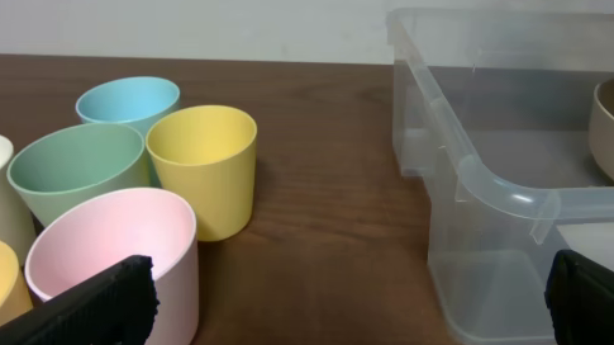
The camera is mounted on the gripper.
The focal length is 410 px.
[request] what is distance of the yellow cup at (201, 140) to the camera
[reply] Approximately 33.2 cm.
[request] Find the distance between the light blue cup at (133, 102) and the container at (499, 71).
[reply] About 34.7 cm apart.
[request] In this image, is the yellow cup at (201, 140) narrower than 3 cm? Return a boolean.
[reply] False
